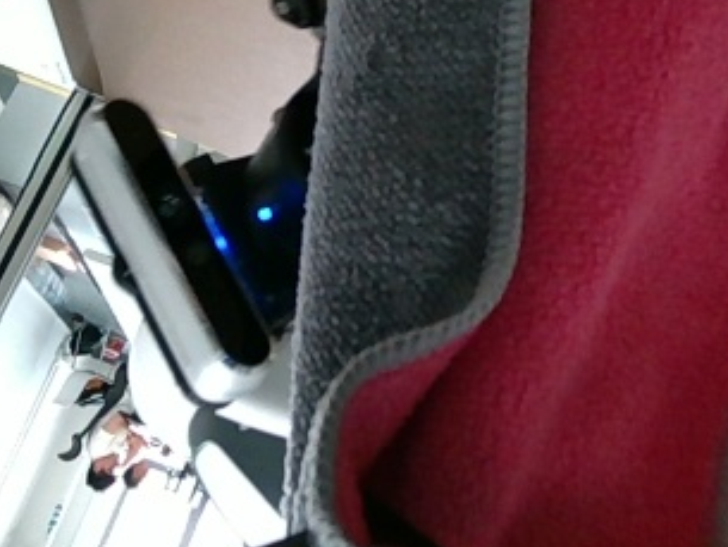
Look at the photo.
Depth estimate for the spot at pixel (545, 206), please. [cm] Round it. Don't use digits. fourteen centimetres
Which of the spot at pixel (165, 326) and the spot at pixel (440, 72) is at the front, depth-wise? the spot at pixel (440, 72)
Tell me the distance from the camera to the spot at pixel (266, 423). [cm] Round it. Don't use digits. thirty-three centimetres
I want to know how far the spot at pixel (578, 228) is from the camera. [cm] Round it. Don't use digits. fourteen centimetres
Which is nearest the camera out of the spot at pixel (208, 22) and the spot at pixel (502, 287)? the spot at pixel (502, 287)
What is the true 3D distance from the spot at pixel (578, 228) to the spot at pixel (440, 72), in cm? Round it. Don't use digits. three centimetres
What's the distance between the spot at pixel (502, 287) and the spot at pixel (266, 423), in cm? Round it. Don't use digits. twenty-one centimetres
